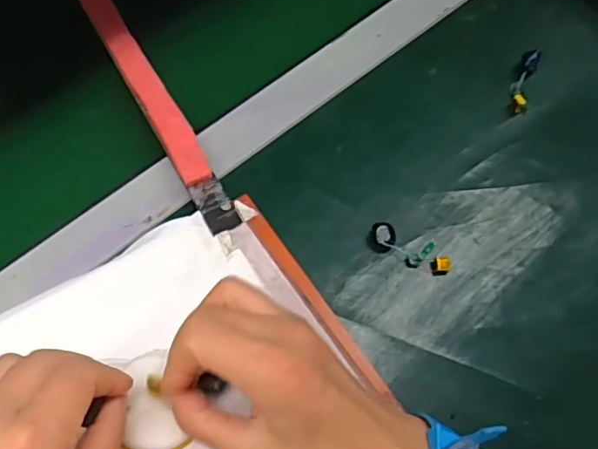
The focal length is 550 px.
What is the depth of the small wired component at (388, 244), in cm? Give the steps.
Edges: (369, 232), (451, 269)
Real size: about 6.1 cm
Size in the image = sqrt((451 - 369)^2 + (269 - 232)^2) = 90 px
Distance from the camera = focal length * real size / size in the image = 550 * 6.1 / 90 = 37.3 cm
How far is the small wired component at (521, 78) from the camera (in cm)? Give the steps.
Edges: (532, 50), (514, 115)
Real size: about 5.2 cm
Size in the image = sqrt((532 - 514)^2 + (115 - 50)^2) = 67 px
Distance from the camera = focal length * real size / size in the image = 550 * 5.2 / 67 = 42.7 cm
